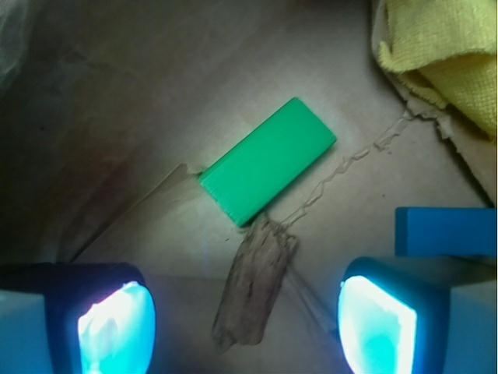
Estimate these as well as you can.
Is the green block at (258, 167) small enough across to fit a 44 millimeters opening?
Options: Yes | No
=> Yes
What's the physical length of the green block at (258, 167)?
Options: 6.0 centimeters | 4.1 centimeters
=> 6.0 centimeters
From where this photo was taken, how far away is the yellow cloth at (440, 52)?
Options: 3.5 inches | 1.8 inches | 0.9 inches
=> 3.5 inches
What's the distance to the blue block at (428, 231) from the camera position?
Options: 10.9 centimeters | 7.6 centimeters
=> 10.9 centimeters
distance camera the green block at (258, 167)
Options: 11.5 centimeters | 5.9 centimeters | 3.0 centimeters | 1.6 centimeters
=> 11.5 centimeters
